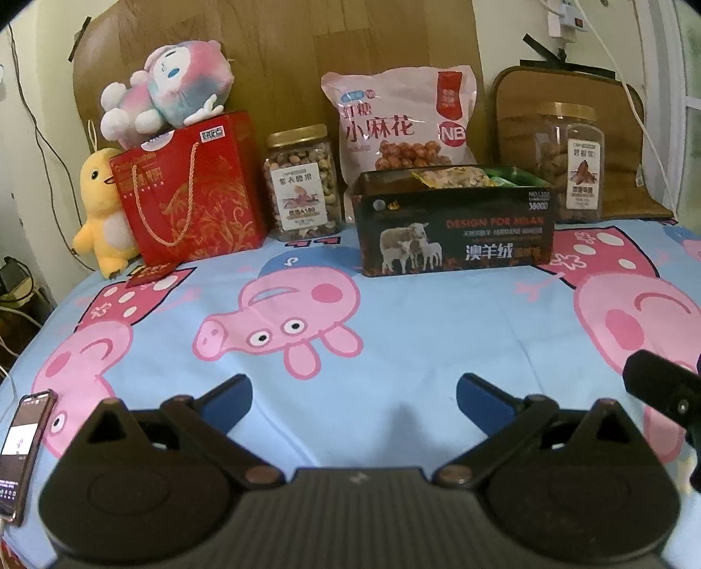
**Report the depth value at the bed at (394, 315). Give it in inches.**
~10 in

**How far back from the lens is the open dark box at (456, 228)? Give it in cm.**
~28 cm

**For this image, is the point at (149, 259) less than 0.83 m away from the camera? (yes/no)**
yes

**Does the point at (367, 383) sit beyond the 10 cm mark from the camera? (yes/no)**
yes

